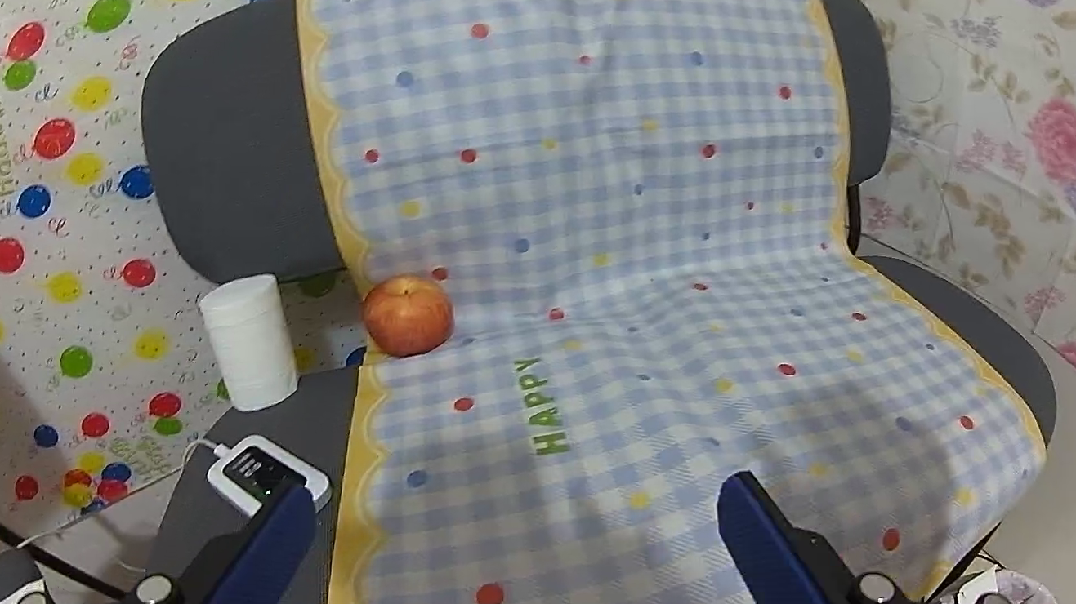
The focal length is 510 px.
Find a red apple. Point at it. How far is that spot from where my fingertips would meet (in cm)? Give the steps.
Where the fingertips would meet: at (514, 477), depth: about 13.1 cm
Red apple: at (404, 313), depth: about 43.1 cm
Forward = object depth - fingertip depth = 43.1 - 13.1 = 30.0 cm
Right of the fingertips: about -9.6 cm
Down from the fingertips: about -6.4 cm
Straight-line distance = sqrt(forward^2 + right^2 + down^2) = sqrt(30.0^2 + (-9.6)^2 + (-6.4)^2) = 32.1 cm
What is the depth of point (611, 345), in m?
0.417
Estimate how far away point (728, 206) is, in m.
0.501
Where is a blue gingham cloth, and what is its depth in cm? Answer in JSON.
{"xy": [609, 150], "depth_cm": 43.8}
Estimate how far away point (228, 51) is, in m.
0.341
